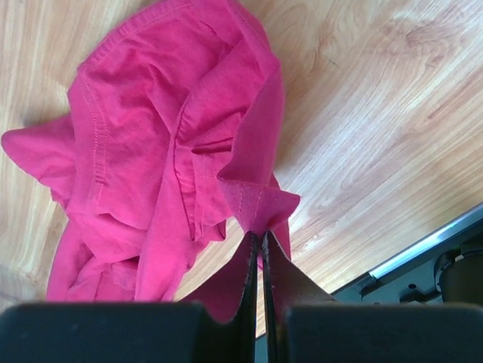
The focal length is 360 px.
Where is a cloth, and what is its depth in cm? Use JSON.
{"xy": [161, 152], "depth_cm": 26.5}
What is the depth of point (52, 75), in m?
0.275
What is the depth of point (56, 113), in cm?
29.7
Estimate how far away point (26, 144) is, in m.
0.280
